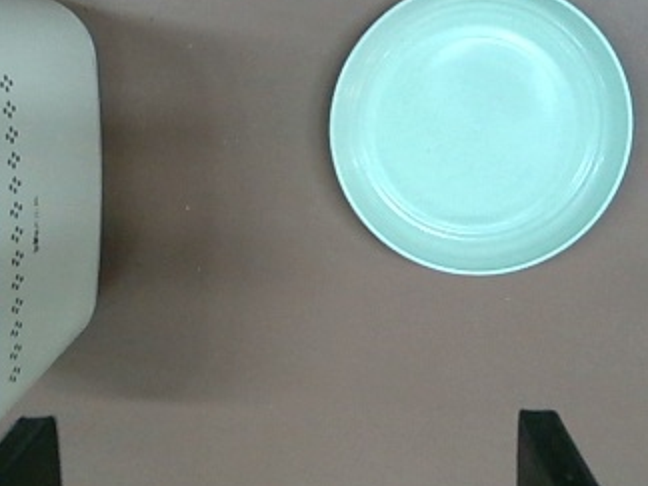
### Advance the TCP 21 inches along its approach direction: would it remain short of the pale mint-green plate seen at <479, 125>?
No

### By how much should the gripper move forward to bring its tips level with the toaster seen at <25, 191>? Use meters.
0.249 meters

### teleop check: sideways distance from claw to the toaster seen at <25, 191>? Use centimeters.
Left 15.9 centimeters

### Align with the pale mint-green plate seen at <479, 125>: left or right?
Right

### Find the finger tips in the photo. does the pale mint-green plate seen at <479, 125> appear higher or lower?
Higher

